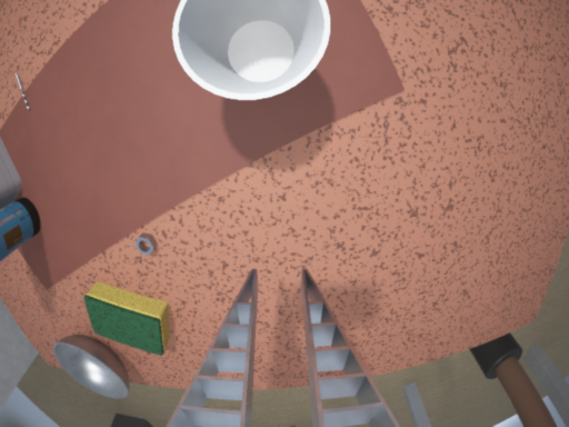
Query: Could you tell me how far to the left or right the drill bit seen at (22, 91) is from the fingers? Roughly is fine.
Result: Left: 28 cm
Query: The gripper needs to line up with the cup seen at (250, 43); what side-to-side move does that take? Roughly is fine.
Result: Left: 2 cm
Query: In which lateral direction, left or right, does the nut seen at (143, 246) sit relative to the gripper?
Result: Left
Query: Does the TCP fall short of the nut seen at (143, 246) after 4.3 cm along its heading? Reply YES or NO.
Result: YES
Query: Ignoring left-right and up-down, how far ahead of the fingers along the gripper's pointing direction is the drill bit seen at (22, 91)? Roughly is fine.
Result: 11 cm
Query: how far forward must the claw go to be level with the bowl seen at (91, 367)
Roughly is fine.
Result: 5 cm
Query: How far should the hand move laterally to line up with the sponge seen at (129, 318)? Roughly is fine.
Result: Left: 17 cm
